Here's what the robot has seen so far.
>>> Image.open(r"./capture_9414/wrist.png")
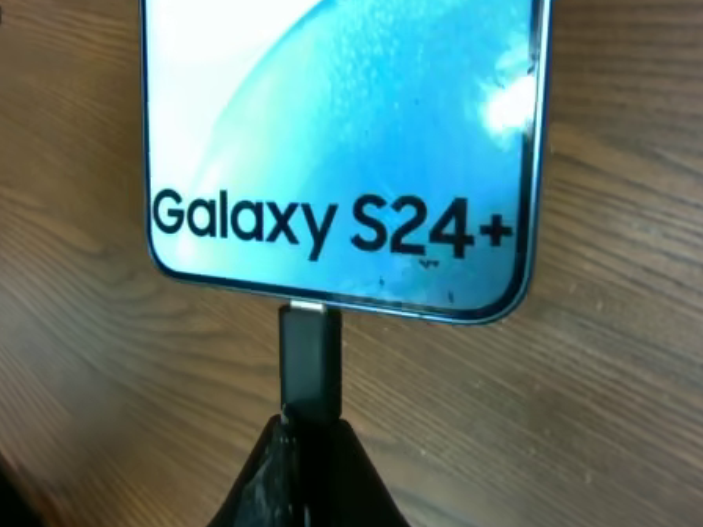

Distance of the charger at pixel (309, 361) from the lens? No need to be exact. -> The charger at pixel (309, 361) appears at a camera distance of 9 cm.
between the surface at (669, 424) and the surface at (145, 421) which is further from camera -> From the camera's viewpoint, the farther of the surface at (669, 424) and the surface at (145, 421) is the surface at (145, 421).
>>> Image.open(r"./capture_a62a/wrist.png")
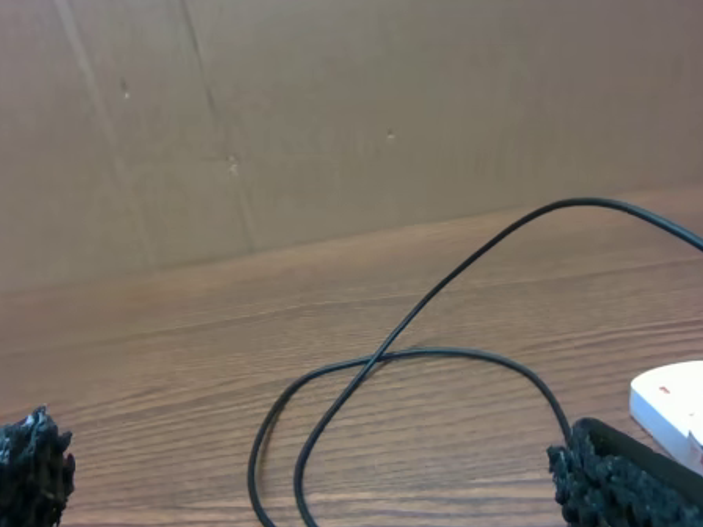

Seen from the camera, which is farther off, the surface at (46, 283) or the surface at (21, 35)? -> Measured from the camera, the farther of the surface at (46, 283) and the surface at (21, 35) is the surface at (46, 283).
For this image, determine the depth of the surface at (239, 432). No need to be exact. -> By my estimate, the surface at (239, 432) is 37 cm from the camera.
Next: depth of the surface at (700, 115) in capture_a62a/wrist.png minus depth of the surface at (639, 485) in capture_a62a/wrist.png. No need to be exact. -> With the surface at (639, 485) in capture_a62a/wrist.png set to zero depth, the surface at (700, 115) in capture_a62a/wrist.png sits at 49 cm.
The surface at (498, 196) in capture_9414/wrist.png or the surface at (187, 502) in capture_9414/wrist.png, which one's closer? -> Comparing how far the surface at (187, 502) in capture_9414/wrist.png and the surface at (498, 196) in capture_9414/wrist.png are from the camera, the nearer is the surface at (498, 196) in capture_9414/wrist.png.
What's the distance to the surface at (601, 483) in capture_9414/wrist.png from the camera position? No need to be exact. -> The surface at (601, 483) in capture_9414/wrist.png sits 21 cm from the camera.
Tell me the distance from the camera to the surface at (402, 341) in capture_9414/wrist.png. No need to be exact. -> Measured from the camera, the surface at (402, 341) in capture_9414/wrist.png is 25 cm away.
